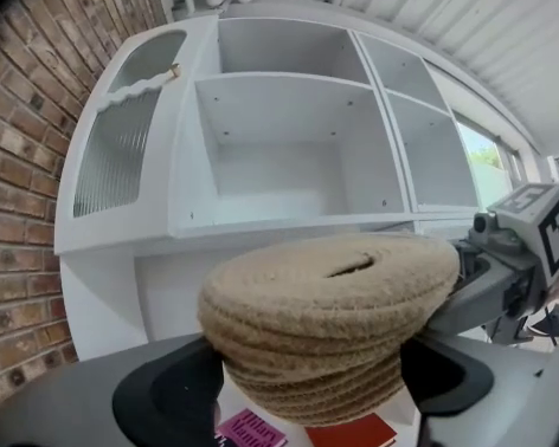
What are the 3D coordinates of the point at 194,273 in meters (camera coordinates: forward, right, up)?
(0.549, -0.275, -0.153)

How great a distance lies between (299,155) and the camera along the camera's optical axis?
56.2 centimetres

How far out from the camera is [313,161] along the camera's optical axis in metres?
0.56

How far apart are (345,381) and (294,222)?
21.6 centimetres

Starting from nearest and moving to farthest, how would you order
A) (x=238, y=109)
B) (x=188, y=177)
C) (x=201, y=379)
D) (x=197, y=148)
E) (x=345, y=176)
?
(x=201, y=379)
(x=188, y=177)
(x=197, y=148)
(x=238, y=109)
(x=345, y=176)

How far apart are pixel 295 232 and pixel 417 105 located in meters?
0.47

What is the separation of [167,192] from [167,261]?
39.9cm

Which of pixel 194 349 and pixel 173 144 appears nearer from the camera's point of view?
pixel 194 349

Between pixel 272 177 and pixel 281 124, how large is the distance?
0.15m

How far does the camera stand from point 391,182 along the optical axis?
0.32m

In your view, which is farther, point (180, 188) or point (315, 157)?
point (315, 157)

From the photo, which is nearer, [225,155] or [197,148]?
[197,148]

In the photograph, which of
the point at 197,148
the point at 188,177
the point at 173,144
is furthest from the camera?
the point at 197,148

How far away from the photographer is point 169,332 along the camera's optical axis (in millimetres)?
508

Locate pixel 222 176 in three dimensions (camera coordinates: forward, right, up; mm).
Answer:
(536, -171, 139)

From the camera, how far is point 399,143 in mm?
309

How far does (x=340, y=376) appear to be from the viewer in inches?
2.50

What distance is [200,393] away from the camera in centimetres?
6.9

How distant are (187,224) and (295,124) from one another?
385 millimetres

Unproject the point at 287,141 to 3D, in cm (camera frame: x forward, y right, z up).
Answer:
(56.2, 1.8, 26.4)

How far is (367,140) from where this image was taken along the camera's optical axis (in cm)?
38.6

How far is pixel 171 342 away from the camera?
0.257 feet

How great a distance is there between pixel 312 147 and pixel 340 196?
0.19 metres
